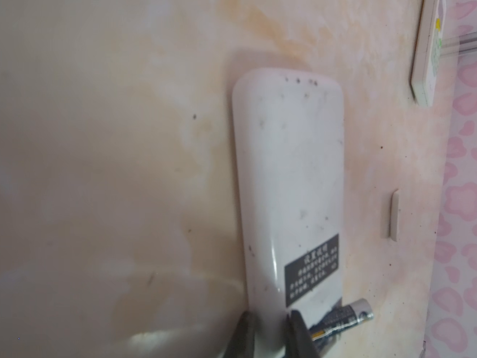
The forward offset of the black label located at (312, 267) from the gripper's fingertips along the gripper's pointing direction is 14 mm.
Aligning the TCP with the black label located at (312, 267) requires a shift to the right.
